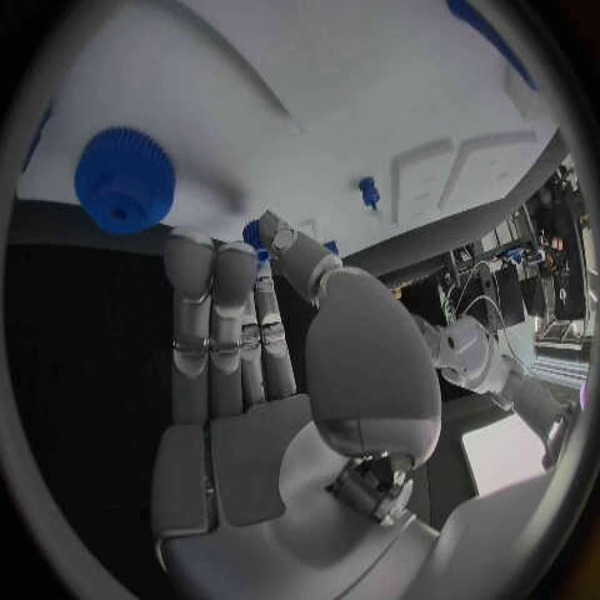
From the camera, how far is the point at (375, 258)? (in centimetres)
36.7 cm

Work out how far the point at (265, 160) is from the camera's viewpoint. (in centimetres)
8.7 cm

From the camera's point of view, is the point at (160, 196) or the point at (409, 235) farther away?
The point at (409, 235)

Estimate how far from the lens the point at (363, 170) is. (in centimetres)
10.7 cm

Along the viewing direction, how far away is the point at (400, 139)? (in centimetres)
7.9 cm

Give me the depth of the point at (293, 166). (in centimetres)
9.6 cm

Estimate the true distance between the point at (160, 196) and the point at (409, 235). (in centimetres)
35.6 cm

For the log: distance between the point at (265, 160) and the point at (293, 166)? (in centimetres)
1.9 cm

